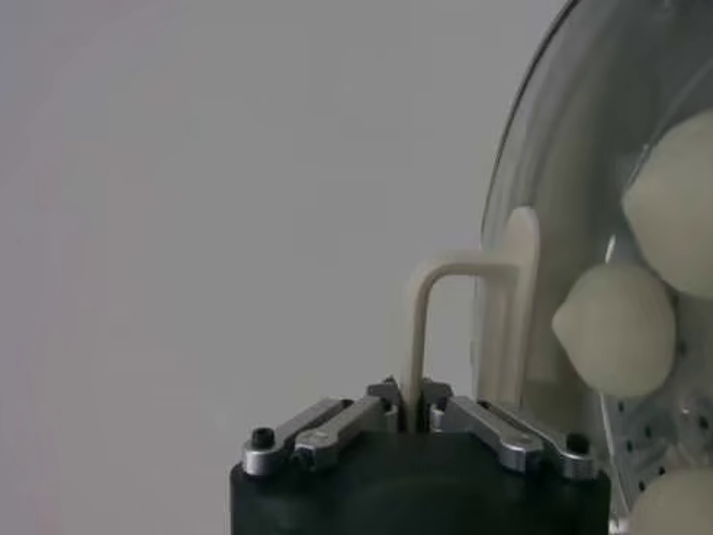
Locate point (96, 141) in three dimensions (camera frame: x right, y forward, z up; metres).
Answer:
(-0.259, 0.494, 0.125)

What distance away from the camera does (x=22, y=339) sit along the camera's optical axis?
0.529 meters

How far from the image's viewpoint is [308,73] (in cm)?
46.1

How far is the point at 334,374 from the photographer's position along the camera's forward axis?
20.62 inches

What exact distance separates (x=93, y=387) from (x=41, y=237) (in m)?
0.166

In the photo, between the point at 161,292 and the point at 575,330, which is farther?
the point at 161,292

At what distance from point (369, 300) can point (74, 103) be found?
0.353 m

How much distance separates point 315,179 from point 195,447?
32.0 cm

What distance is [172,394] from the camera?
1.717ft

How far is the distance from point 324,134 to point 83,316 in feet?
1.037

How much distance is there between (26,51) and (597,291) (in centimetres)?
55.4

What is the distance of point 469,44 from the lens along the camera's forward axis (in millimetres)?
455

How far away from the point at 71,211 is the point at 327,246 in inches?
10.38

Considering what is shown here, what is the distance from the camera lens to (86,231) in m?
0.507

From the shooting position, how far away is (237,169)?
48.1 cm

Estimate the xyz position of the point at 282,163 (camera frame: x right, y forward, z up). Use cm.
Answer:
(-7.2, 47.8, 10.2)

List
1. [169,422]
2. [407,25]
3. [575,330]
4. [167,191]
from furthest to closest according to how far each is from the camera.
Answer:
[169,422] → [167,191] → [407,25] → [575,330]

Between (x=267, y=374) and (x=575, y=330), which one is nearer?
(x=575, y=330)

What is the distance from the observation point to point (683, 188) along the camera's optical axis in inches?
8.17

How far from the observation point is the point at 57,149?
1.631 ft

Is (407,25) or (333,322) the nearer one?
(407,25)

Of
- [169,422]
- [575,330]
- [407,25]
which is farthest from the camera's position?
[169,422]

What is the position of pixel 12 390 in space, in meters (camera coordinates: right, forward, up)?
(-0.372, 0.538, -0.133)
